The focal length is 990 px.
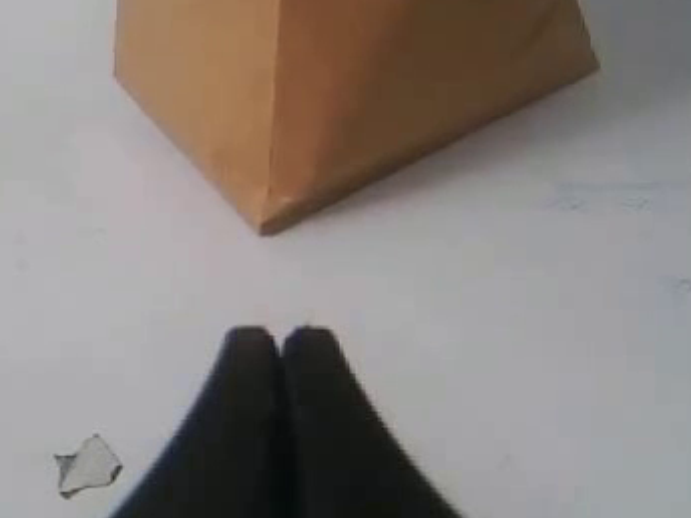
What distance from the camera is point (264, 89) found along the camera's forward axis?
14.76 inches

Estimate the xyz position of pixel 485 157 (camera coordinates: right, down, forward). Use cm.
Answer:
(6.4, -4.7, 46.0)

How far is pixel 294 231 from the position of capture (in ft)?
1.398

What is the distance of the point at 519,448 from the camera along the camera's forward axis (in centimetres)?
33.5

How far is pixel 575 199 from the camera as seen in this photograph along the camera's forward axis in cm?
43.4

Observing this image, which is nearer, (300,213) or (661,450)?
(661,450)

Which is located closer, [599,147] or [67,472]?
[67,472]

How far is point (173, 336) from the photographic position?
381 mm

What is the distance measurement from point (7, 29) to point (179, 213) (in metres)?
0.238

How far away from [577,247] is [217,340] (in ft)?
0.489

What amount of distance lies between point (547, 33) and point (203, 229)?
7.23 inches

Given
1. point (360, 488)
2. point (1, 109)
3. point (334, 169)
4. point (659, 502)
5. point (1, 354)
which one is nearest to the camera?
point (360, 488)

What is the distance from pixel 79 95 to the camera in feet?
1.718

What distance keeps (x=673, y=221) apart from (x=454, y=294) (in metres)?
0.100

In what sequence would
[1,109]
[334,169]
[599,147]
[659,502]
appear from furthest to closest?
[1,109] > [599,147] > [334,169] > [659,502]

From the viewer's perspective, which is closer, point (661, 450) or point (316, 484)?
point (316, 484)

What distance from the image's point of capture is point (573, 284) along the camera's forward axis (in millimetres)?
393

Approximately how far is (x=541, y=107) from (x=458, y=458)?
217 mm

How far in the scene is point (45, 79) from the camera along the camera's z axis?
53.9cm

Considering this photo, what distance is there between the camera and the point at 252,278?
404 millimetres

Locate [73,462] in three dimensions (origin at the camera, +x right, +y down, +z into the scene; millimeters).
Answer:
(-91, 68, 337)

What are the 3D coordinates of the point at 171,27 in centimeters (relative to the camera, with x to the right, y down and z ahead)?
(-7.3, -9.7, 40.4)

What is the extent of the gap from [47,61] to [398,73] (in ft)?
0.823
